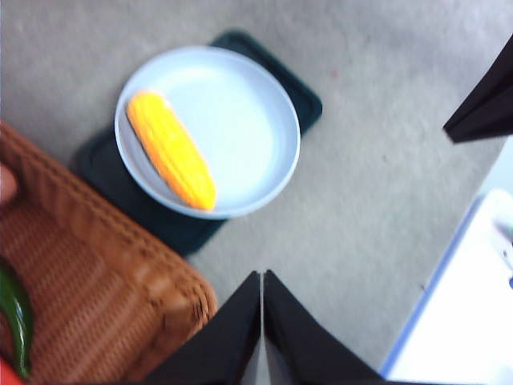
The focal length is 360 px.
With the gripper opened to 3 inches, will the yellow-orange corn located at (171, 148) fit between the fingers?
[a] No
[b] Yes

b

Give me the longest visible dimension of the yellow-orange corn located at (171, 148).
[a] 1.5 inches
[b] 2.9 inches
[c] 11.9 inches
[d] 5.9 inches

d

Compare the depth of the yellow-orange corn located at (171, 148) and the green pepper located at (15, 322). Which is farther?
[a] the yellow-orange corn
[b] the green pepper

a

Tell me: the light-blue plate located at (240, 104) or the flat black tray located at (104, 165), which is nearer the camera?
[a] the flat black tray
[b] the light-blue plate

a

What's the distance from my viewpoint to the brown wicker basket located at (87, 265)?
[a] 13.8 inches
[b] 29.3 inches
[c] 62.1 inches

a

